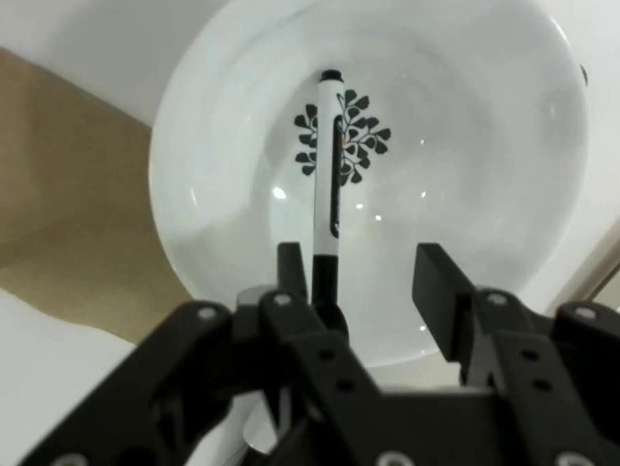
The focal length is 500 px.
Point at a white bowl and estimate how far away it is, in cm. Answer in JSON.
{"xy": [446, 48], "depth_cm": 18.8}
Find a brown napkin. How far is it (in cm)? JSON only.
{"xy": [40, 224], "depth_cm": 22.3}
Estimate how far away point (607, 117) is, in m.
0.23
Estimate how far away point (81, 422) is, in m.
0.09
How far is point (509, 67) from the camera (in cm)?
17.5
